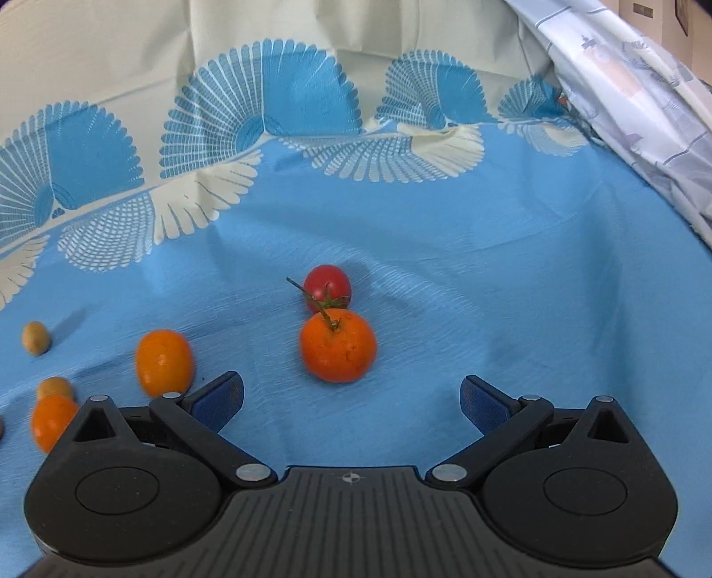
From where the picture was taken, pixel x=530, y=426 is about 71 millimeters away.
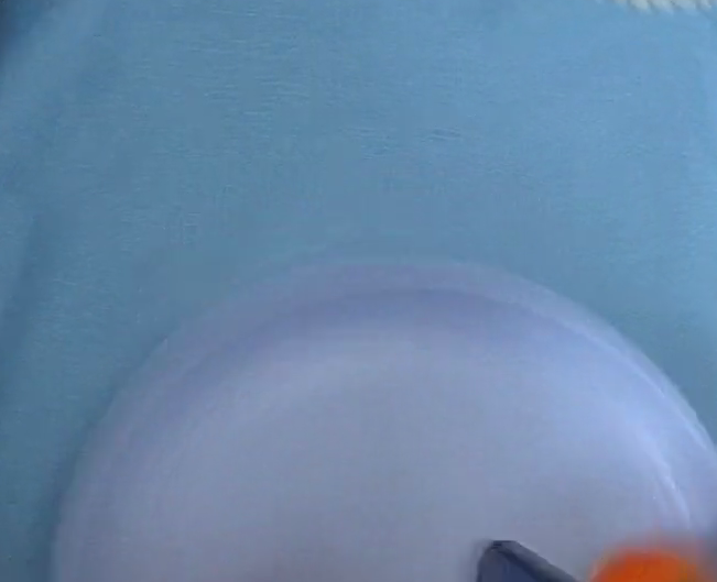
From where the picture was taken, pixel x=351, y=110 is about 328 millimeters away.
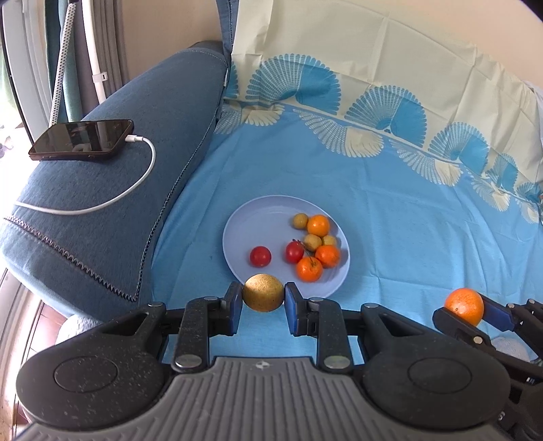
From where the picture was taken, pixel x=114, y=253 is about 240 millimeters away.
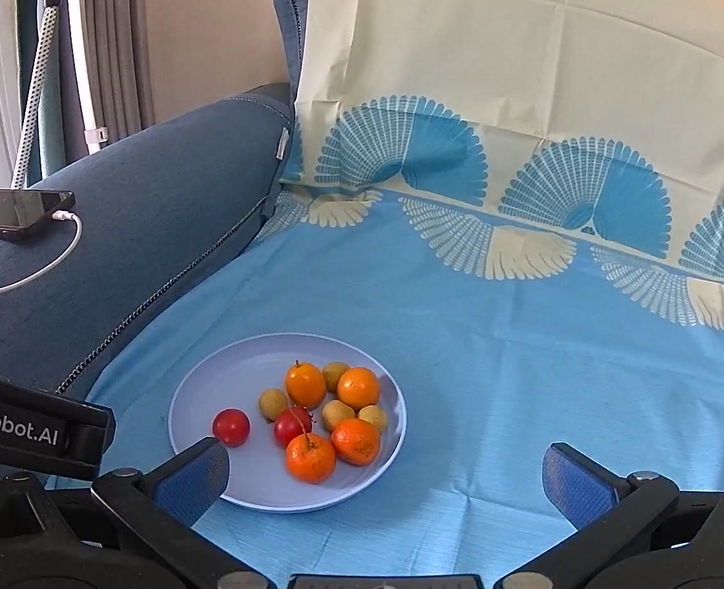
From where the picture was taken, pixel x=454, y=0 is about 611 millimeters away.
